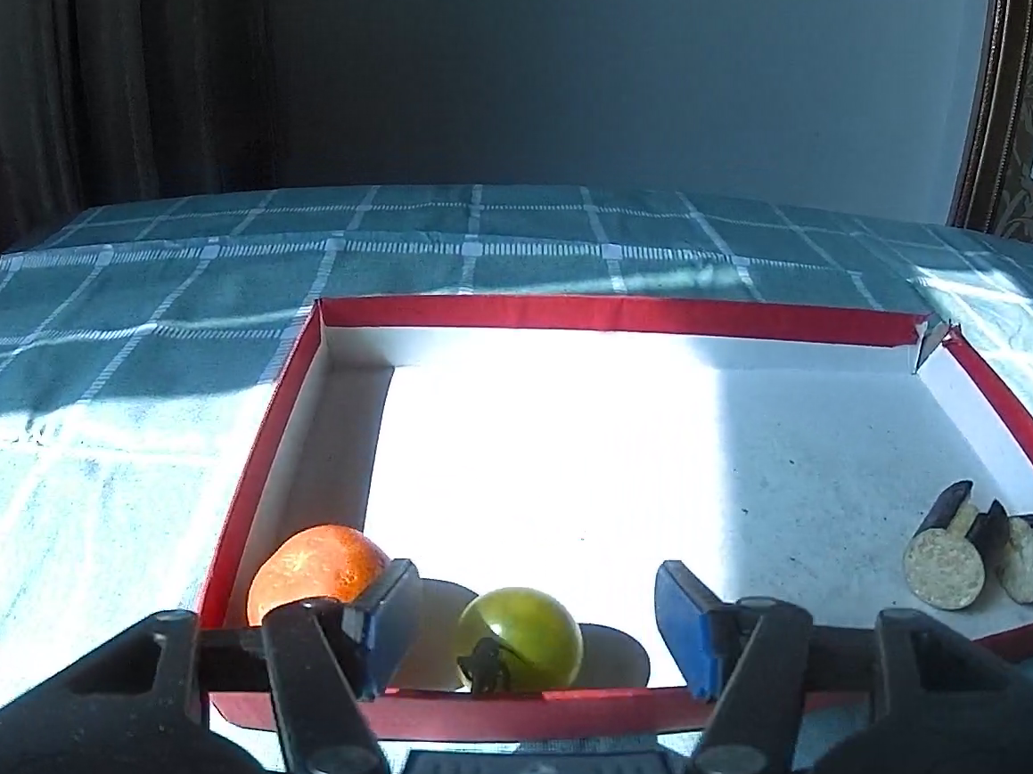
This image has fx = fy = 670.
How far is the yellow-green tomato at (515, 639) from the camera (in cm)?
16.5
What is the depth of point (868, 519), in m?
0.24
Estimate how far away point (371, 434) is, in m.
0.26
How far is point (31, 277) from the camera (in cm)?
37.9
